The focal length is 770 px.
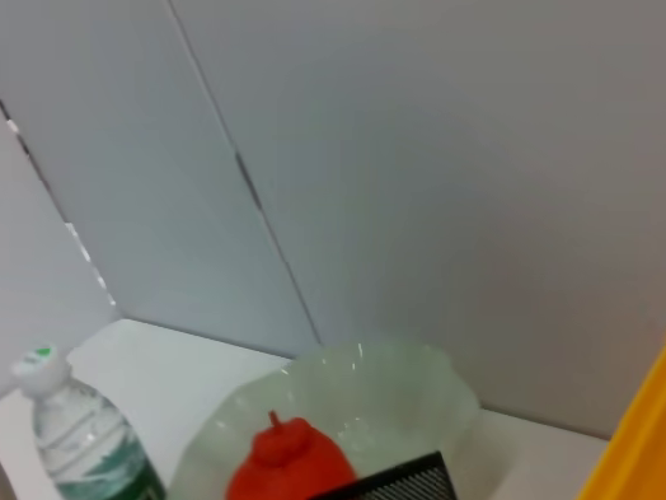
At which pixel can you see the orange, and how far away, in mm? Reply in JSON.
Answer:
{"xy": [286, 477], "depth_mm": 490}

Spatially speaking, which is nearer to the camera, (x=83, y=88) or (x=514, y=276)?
(x=514, y=276)

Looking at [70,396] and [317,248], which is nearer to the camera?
[70,396]

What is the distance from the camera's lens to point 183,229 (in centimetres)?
74.3

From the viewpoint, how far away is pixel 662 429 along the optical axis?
13.27 inches

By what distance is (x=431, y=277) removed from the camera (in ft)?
1.738

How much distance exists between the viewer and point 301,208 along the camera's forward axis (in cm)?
59.1

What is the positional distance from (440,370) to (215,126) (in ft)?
0.851

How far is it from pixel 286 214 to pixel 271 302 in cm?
12.1

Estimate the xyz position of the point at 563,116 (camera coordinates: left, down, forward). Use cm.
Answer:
(-11.7, -6.8, 39.4)

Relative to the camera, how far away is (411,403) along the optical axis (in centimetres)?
55.8

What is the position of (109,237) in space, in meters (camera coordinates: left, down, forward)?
(0.254, -0.015, 0.874)

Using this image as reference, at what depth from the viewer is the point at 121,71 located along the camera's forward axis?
2.184 ft

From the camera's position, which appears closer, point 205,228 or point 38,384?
point 38,384

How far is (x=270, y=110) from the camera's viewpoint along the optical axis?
0.554 meters

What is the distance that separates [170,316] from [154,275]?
0.058 meters

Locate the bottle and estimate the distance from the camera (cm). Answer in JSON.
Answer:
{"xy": [92, 458], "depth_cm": 49.0}

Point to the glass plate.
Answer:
(390, 401)

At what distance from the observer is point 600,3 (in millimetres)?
352

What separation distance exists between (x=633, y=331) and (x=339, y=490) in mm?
189
